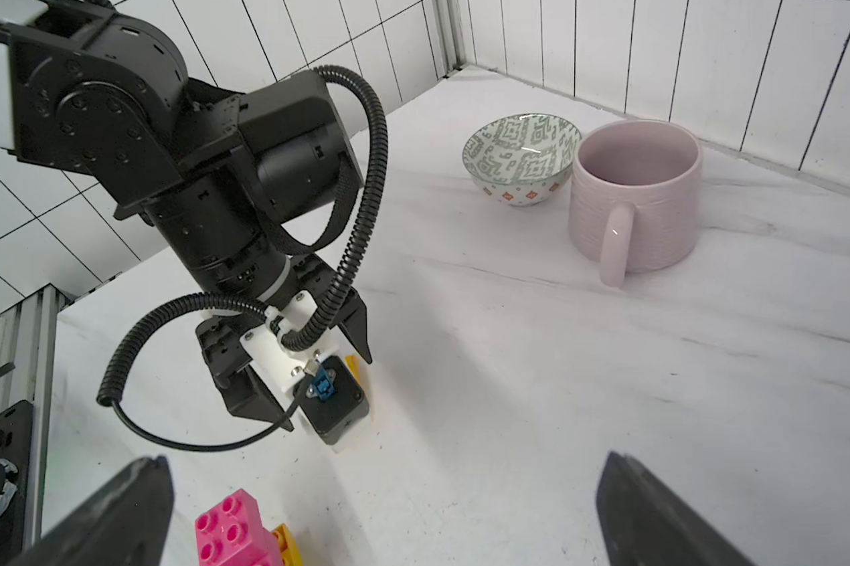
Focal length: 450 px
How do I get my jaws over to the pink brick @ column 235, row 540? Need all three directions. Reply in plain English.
Estimate: 8.3 centimetres left, 16.9 centimetres down and 8.8 centimetres forward.

